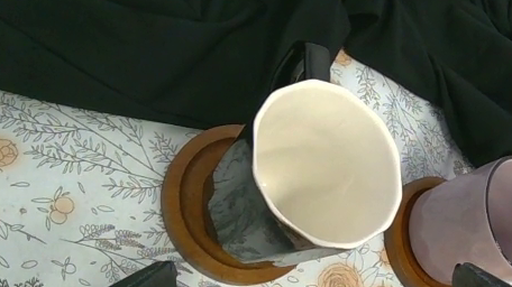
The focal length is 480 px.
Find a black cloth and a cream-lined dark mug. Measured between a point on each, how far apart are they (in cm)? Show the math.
Black cloth: pixel (133, 27), depth ≈ 29.0 cm
Cream-lined dark mug: pixel (308, 184), depth ≈ 30.8 cm
Gap in the image plane ≈ 14.1 cm
Depth gap = 30.8 − 29.0 = 1.8 cm
Distance = √(gap in the image plane² + depth gap²) = √(14.1² + 1.8²) = 14.2 cm
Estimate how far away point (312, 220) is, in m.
0.300
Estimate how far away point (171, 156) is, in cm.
31.4
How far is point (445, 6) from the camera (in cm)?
46.8
